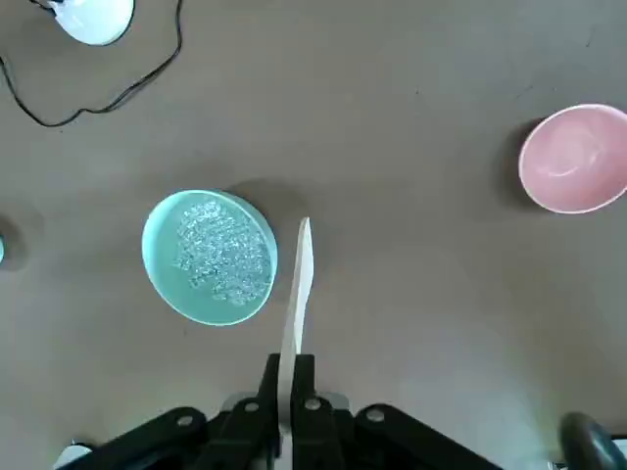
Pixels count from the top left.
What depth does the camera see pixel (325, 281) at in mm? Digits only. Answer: 598
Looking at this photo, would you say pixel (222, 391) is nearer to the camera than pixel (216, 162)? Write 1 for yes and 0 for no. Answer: 0
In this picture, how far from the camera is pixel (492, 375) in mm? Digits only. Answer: 582
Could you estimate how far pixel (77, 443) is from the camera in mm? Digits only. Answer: 870
